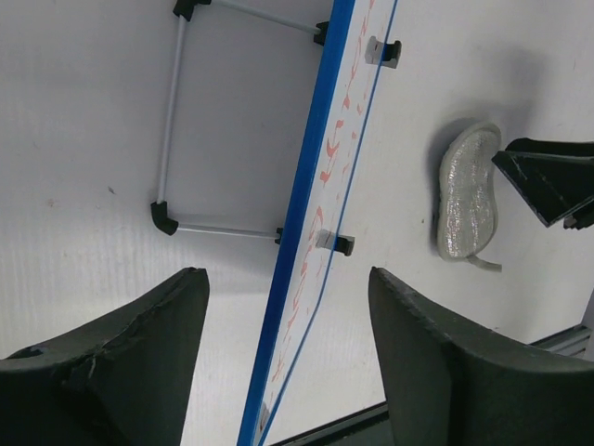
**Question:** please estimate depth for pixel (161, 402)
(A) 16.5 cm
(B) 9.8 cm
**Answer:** B

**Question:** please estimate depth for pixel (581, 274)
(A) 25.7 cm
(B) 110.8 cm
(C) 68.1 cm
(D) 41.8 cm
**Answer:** C

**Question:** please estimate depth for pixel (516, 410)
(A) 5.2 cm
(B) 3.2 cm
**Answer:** A

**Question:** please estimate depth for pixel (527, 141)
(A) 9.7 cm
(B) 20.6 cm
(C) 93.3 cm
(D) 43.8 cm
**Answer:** D

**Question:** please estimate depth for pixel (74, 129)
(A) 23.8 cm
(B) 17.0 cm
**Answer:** A

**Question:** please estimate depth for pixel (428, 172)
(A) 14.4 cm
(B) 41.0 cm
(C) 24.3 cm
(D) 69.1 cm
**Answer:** B

